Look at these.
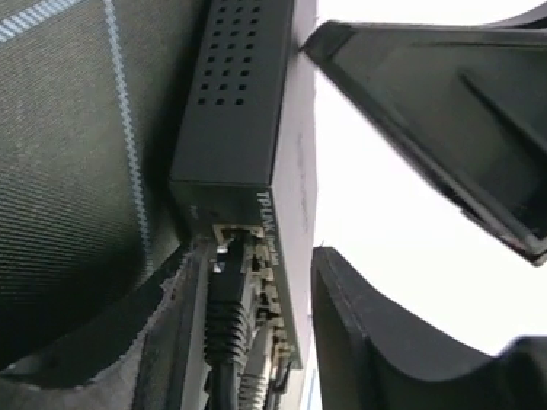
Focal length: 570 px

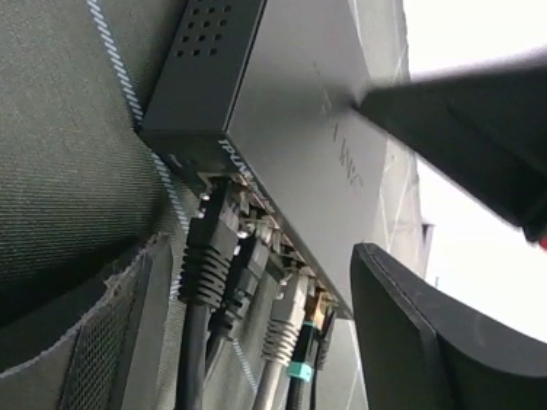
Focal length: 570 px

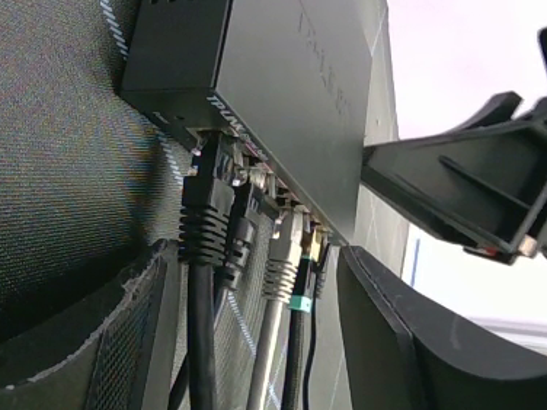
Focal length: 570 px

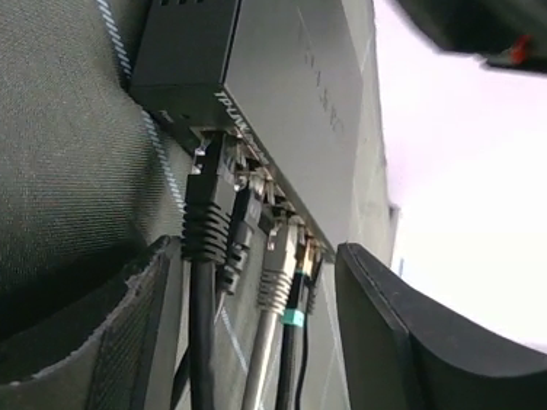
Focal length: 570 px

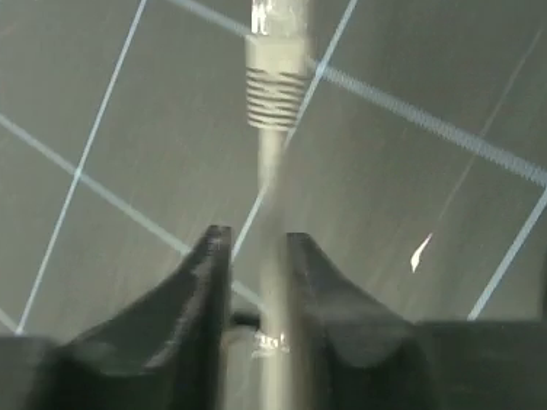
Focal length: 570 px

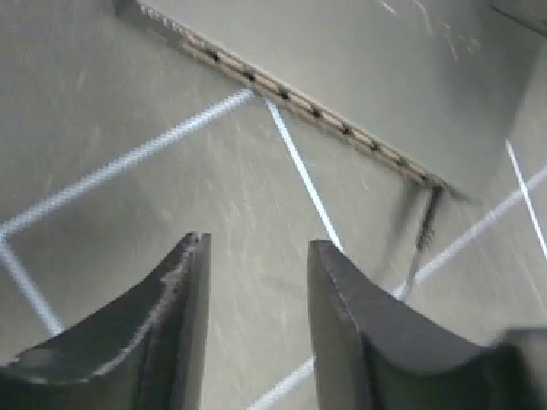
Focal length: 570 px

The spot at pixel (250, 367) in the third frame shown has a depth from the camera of twenty-two centimetres.
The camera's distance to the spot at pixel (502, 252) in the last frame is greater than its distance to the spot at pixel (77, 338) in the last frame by nineteen centimetres.
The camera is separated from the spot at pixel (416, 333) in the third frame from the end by eight centimetres.
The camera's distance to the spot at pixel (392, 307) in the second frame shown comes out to ten centimetres.
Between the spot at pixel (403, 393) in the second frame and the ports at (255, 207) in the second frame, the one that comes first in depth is the spot at pixel (403, 393) in the second frame.
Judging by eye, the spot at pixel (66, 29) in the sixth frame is eighteen centimetres from the camera.
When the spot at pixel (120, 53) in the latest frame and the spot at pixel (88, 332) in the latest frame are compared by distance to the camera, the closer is the spot at pixel (88, 332) in the latest frame.
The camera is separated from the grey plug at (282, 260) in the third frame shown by twenty-one centimetres.
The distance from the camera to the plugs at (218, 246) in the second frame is fifteen centimetres.
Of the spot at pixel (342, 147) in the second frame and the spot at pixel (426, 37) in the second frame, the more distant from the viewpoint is the spot at pixel (426, 37) in the second frame.
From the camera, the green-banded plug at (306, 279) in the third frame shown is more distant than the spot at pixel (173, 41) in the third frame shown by nine centimetres.
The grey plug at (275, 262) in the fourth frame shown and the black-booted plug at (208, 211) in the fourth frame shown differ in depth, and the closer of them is the black-booted plug.
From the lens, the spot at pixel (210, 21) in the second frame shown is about fifteen centimetres away.
